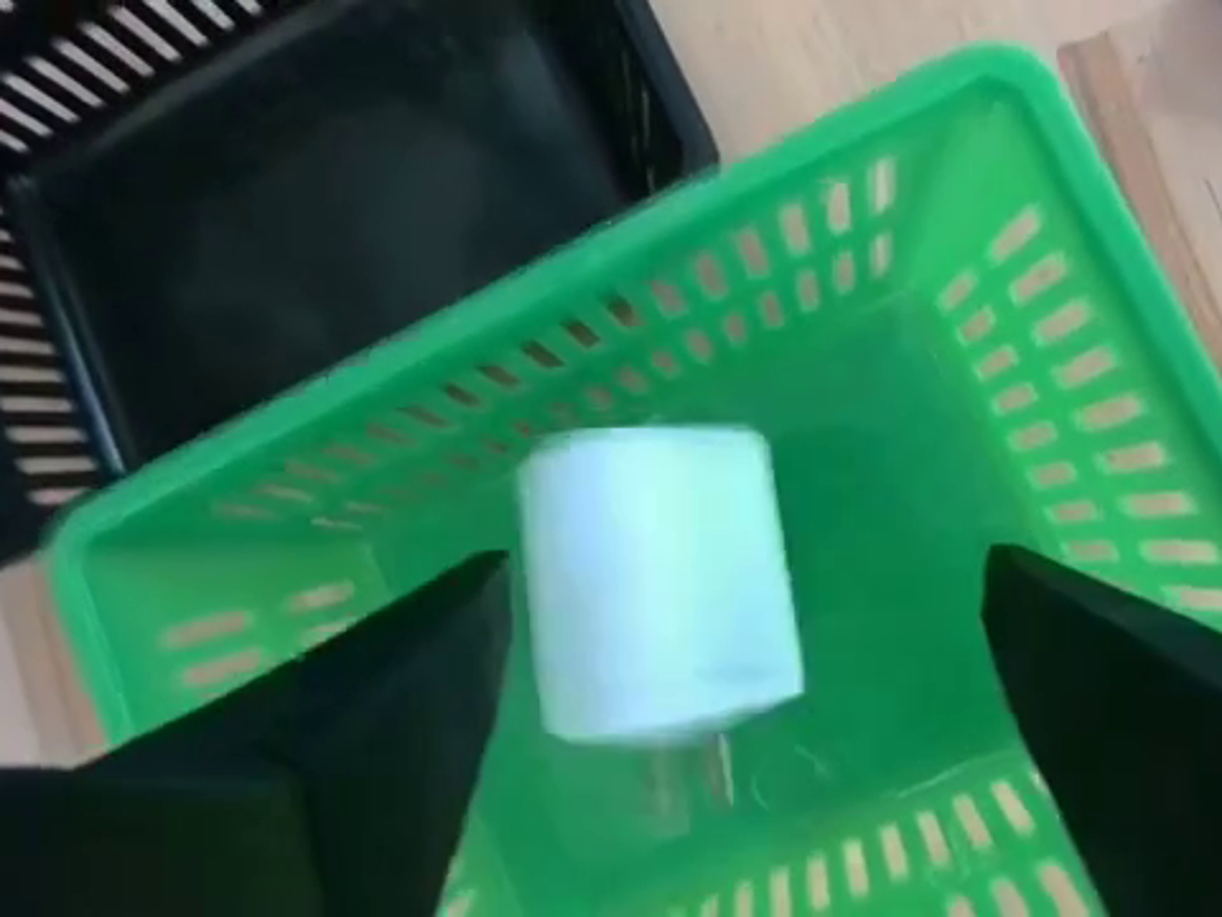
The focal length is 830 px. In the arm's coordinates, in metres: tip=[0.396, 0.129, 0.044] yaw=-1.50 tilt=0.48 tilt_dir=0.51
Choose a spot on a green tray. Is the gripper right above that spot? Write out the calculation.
Green tray: at (1075, 406)
Going straight down, the gripper lands at: (790, 578)
Gap right in the image ~ 0.043 m
Gap up in the image ~ 0.027 m
Image right, in the arm's axes = (cos(yaw), sin(yaw)) = (cos(-1.50), sin(-1.50)) = (0.071, -0.997)
Image up, in the arm's axes = (-sin(yaw), cos(yaw)) = (0.997, 0.071)
Move = gap right * image right + gap up * image up = 0.043 * (0.071, -0.997) + 0.027 * (0.997, 0.071) = (0.030, -0.041) m
Goal = tip + move = (0.396, 0.129) + (0.030, -0.041) = (0.426, 0.088) m
Length of the move = sqrt(0.030**2 + (-0.041)**2) = 0.051 m
Lined up (within 0.02 m)? 0.051 >= 0.02, so no
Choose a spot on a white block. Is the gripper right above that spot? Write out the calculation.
White block: at (653, 587)
Going straight down, the gripper lands at: (790, 578)
Gap right in the image ~ -0.020 m
Gap up in the image ~ -0.001 m
Image right, in the arm's axes = (cos(yaw), sin(yaw)) = (cos(-1.50), sin(-1.50)) = (0.071, -0.997)
Image up, in the arm's axes = (-sin(yaw), cos(yaw)) = (0.997, 0.071)
Move = gap right * image right + gap up * image up = -0.020 * (0.071, -0.997) + (-0.001) * (0.997, 0.071) = (-0.002, 0.020) m
Goal = tip + move = (0.396, 0.129) + (-0.002, 0.020) = (0.394, 0.149) m
Length of the move = sqrt((-0.002)**2 + 0.020**2) = 0.02010 m
Lined up (within 0.02 m)? 0.02010 >= 0.02, so no
